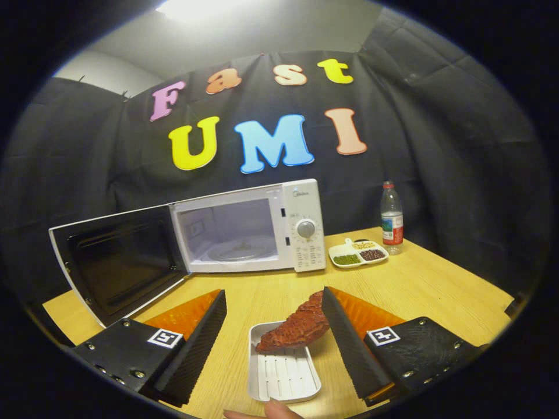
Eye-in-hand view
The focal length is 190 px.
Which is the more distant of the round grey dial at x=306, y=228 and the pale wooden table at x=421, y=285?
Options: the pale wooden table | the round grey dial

the round grey dial

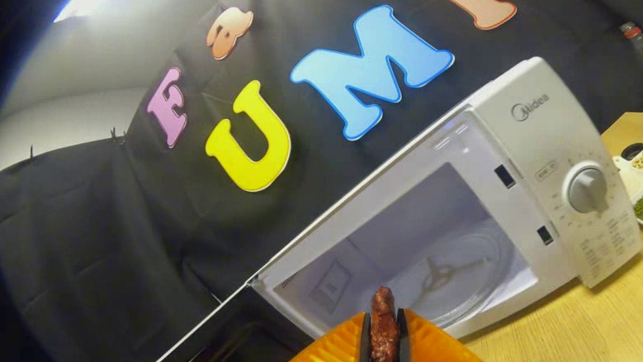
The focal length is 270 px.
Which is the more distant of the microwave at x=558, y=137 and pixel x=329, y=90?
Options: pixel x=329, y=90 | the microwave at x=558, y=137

pixel x=329, y=90

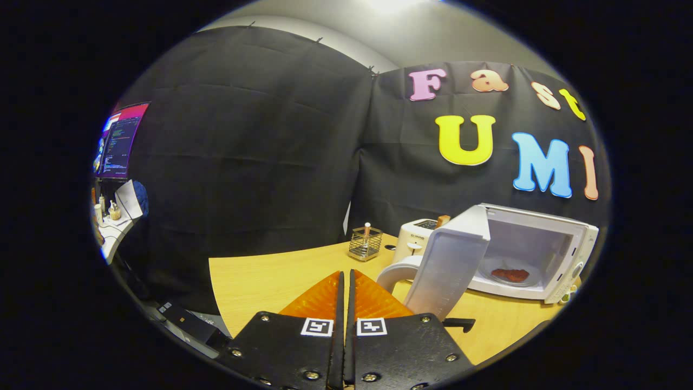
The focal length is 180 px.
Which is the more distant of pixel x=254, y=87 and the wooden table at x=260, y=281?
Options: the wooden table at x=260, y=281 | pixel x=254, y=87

pixel x=254, y=87

